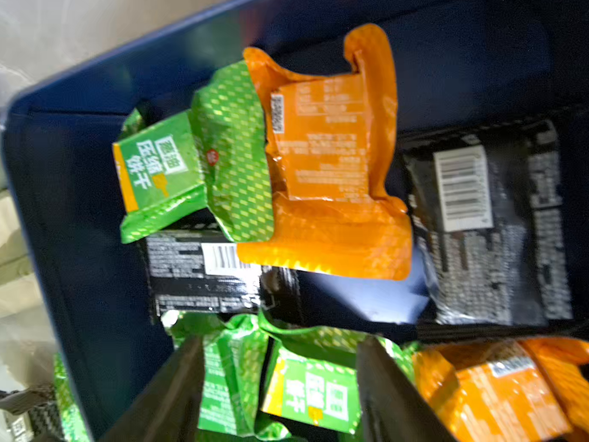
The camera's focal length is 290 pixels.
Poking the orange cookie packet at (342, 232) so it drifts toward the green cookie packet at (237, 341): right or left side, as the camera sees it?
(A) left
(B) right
B
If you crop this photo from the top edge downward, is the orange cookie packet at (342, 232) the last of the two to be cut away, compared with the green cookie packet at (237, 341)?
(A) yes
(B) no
B
